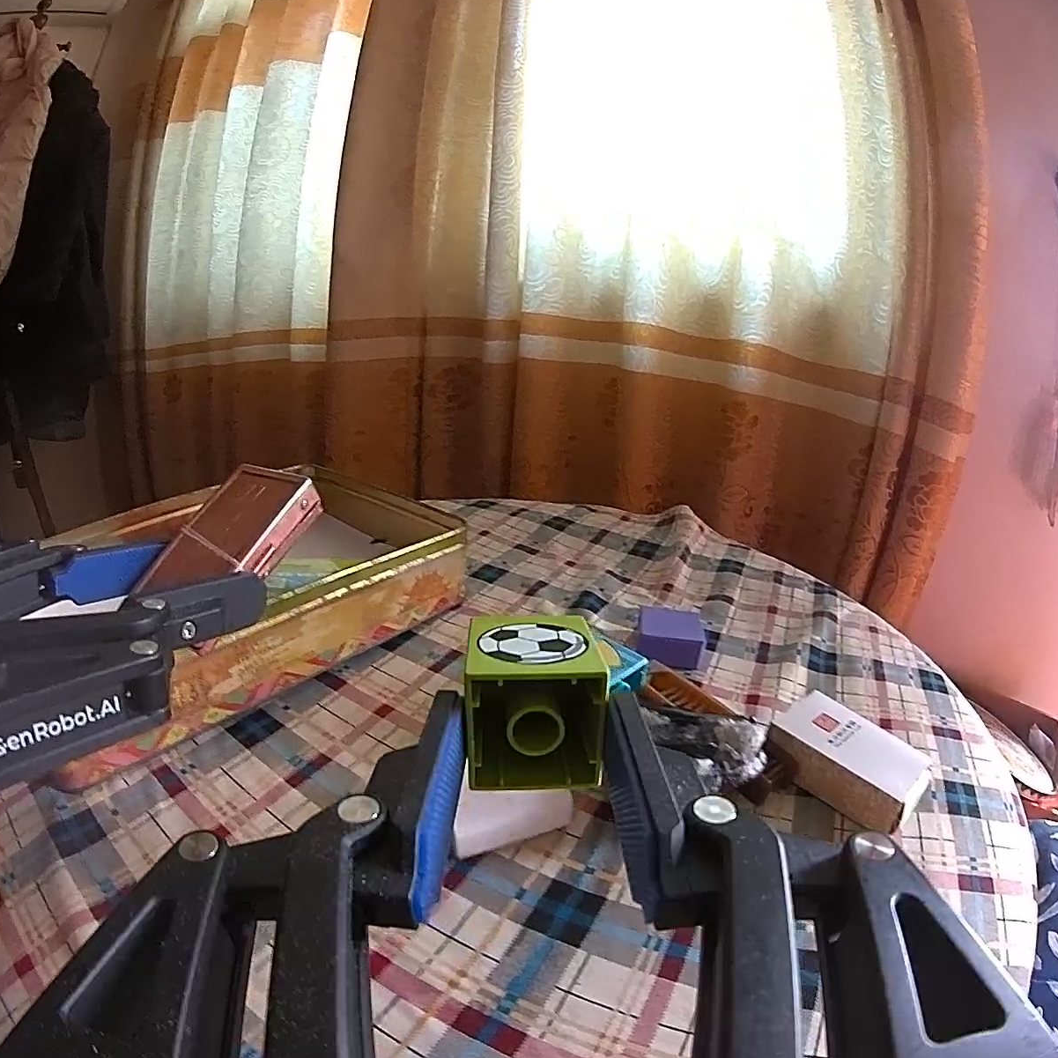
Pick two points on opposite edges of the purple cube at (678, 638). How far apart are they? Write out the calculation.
True span ≈ 4.1 cm
Endpoints: (637, 630), (705, 644)
Span in the image = √((705 - 637)² + (644 - 630)²) = 69 px
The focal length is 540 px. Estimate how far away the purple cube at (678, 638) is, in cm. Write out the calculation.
Distance from the camera = focal length × true span / span in the image = 540 × 4.1 / 69 = 32.1 cm
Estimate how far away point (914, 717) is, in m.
0.242
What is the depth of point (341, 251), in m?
0.693
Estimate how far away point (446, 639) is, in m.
0.320
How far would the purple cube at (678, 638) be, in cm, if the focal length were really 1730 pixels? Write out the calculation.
Distance from the camera = focal length × true span / span in the image = 1730 × 4.1 / 69 = 102.8 cm
